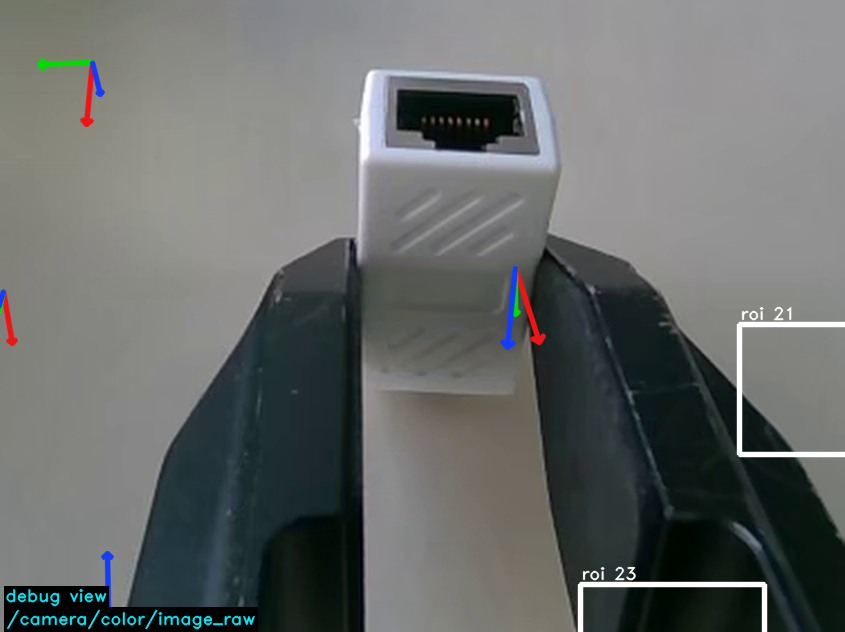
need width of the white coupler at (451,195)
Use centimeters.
1.9 centimetres
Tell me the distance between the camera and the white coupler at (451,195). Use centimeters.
8.7 centimetres
